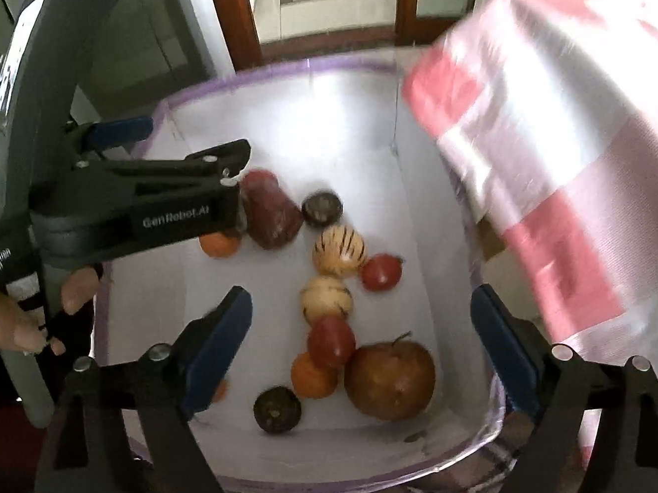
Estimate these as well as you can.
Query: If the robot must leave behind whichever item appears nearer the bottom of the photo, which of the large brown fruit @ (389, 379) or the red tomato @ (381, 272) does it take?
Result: the red tomato
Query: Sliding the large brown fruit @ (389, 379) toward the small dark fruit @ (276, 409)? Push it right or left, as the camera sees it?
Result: left
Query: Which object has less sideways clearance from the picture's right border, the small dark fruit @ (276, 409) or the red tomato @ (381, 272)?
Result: the red tomato
